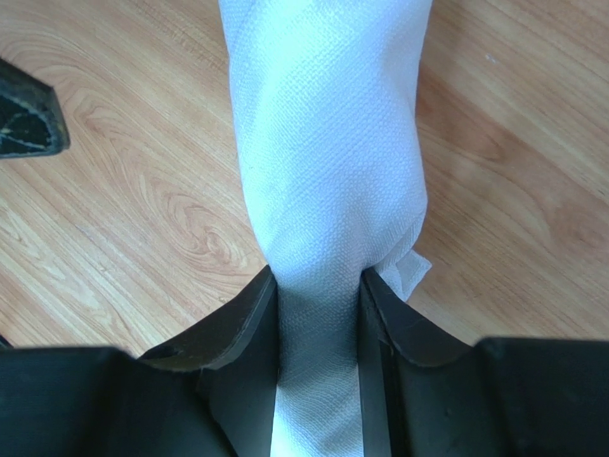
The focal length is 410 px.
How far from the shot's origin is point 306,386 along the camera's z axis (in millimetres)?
122

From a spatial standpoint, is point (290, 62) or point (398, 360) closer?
point (398, 360)

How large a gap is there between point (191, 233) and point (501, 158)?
0.426ft

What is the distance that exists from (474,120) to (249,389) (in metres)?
0.106

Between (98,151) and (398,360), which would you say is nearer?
(398,360)

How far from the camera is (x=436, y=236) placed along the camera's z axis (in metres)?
0.144

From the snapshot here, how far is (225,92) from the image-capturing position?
0.160m

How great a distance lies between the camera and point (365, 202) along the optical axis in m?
0.110

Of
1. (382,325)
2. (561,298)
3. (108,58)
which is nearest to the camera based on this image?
(382,325)

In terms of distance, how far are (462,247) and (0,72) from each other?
13.2 centimetres

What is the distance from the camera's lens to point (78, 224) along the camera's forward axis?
8.37 inches

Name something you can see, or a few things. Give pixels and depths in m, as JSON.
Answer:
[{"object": "roll", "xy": [327, 143], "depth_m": 0.101}]

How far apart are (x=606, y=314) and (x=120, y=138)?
0.664 feet

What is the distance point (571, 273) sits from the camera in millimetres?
130

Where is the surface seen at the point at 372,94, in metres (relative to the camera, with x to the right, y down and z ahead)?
(0.017, -0.032, 0.098)

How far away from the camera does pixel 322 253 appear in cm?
11.0

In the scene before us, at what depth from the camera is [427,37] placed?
0.418ft

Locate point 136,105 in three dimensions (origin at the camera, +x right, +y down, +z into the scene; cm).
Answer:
(-7.2, -5.3, 17.7)
